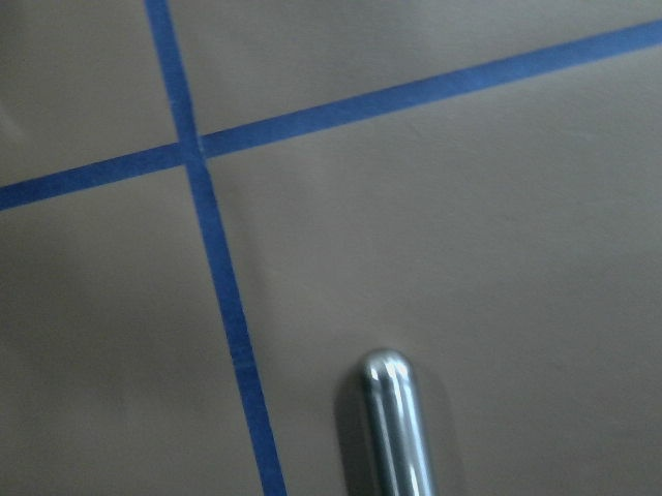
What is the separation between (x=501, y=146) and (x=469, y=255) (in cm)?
4.6

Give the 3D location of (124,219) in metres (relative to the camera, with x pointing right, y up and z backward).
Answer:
(-0.088, 0.013, -0.206)

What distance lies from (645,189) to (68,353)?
250mm

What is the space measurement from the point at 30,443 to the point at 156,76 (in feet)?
0.557

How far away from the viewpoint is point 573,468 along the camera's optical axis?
0.643 feet

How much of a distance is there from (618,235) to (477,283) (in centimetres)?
5.9

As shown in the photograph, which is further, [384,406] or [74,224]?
[74,224]

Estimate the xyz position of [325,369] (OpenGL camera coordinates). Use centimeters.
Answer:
(-0.3, -5.0, -20.2)

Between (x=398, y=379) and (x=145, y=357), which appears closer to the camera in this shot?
(x=398, y=379)

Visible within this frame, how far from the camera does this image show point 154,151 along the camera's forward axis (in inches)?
8.02

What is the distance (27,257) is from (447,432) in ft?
0.638

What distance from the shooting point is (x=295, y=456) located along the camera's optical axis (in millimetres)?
204

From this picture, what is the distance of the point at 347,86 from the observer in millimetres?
197

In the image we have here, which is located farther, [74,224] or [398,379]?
[74,224]

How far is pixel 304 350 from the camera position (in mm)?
202

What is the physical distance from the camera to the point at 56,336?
0.209 metres

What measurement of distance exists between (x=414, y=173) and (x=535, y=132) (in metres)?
0.050

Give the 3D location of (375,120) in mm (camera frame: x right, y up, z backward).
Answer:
(18, 54, -197)

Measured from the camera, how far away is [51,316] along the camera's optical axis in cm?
20.9

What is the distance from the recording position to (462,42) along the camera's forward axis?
0.635 ft

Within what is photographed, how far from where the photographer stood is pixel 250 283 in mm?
203
